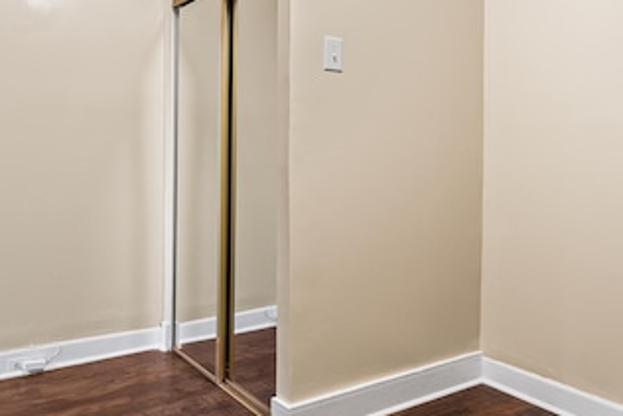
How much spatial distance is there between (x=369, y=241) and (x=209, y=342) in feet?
3.96

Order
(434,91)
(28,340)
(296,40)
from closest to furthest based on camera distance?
(296,40)
(434,91)
(28,340)

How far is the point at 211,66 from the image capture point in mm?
2817

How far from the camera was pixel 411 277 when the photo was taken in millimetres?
2478

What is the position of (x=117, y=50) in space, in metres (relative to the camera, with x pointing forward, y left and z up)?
(3.05, 0.99, 0.82)

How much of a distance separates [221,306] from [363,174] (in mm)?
992

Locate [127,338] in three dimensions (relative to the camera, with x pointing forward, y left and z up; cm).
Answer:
(319, 95, -67)

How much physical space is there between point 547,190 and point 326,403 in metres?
1.25

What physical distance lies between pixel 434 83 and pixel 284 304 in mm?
1132

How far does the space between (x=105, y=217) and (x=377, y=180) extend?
1.52m

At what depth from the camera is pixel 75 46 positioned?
9.64 ft

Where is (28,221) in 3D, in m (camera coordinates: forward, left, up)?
(2.91, 1.33, -0.06)

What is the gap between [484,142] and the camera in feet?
8.77

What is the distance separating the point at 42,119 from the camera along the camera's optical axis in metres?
2.90

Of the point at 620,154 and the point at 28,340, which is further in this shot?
the point at 28,340

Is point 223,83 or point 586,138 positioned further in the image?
point 223,83

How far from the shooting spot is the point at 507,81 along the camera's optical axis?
254cm

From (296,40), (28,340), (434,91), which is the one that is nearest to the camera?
(296,40)

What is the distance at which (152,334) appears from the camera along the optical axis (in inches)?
128

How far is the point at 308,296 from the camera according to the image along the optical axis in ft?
7.27

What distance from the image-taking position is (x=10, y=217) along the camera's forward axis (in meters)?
2.87

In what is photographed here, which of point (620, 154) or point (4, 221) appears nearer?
point (620, 154)

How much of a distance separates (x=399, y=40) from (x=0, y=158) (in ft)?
6.26
